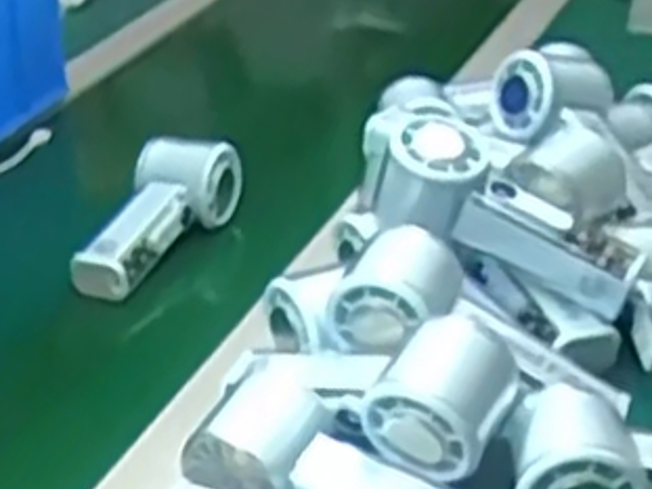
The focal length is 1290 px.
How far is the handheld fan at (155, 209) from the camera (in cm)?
86.6
